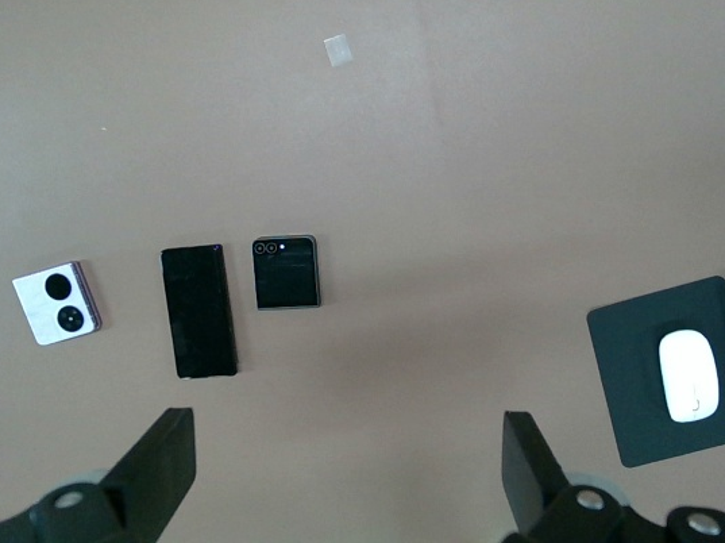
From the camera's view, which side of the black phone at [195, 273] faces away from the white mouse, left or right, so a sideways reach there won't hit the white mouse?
left
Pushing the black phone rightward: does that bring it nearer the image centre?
yes
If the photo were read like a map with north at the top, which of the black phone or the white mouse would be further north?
the black phone
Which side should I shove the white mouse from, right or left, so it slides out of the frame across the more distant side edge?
right
